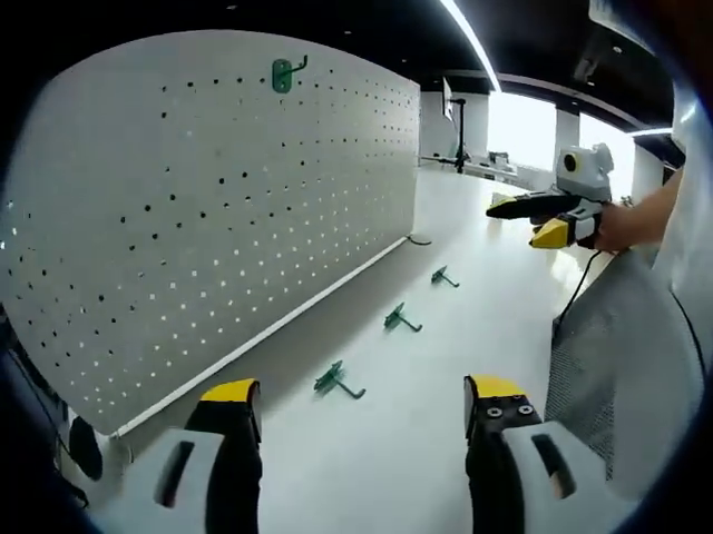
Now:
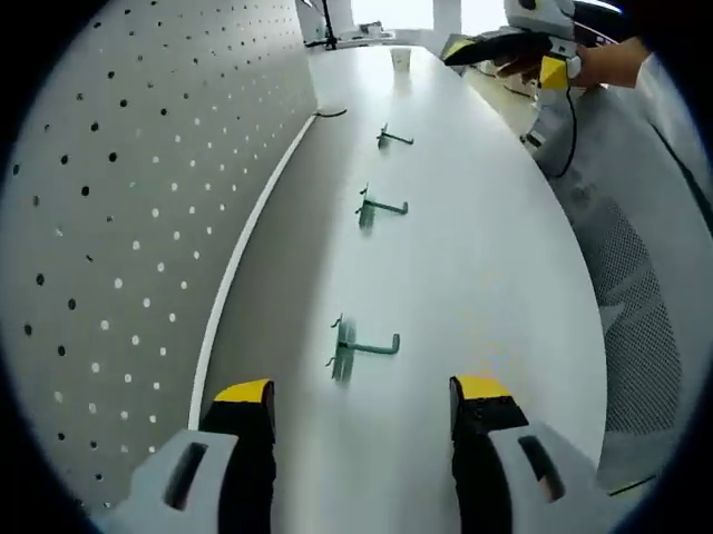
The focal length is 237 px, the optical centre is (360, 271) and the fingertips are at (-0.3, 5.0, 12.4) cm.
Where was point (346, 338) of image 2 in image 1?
[337, 376]
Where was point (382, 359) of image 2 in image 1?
[349, 398]
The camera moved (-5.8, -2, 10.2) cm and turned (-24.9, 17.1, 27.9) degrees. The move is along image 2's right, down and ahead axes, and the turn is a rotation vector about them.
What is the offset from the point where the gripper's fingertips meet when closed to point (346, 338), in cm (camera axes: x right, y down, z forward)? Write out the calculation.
In image 1: (337, 376)
Lens distortion: too large to triangulate
Depth by eye ≈ 15.9 cm
Right of the camera = (x - centre x) · depth / focal length = (346 - 360) · 15.9 / 237 = -0.9 cm
Down from the camera = (y - centre y) · depth / focal length = (338 - 271) · 15.9 / 237 = 4.5 cm
From the fingertips = (right, down, depth) - fingertips = (-0.9, 4.5, 15.9) - (-0.3, 5.0, 12.4) = (-0.6, -0.5, 3.5) cm
Would the fingertips close on that exact spot? no
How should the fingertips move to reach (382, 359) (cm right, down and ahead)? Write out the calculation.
In image 1: (349, 398)
Lens distortion: too large to triangulate
Depth by eye ≈ 14.9 cm
Right of the camera ≈ 1.5 cm
Down from the camera ≈ 5.9 cm
From the fingertips = (right, down, depth) - fingertips = (1.5, 5.9, 14.9) - (-0.3, 5.0, 12.4) = (1.8, 0.9, 2.5) cm
Would the fingertips close on that exact spot? no
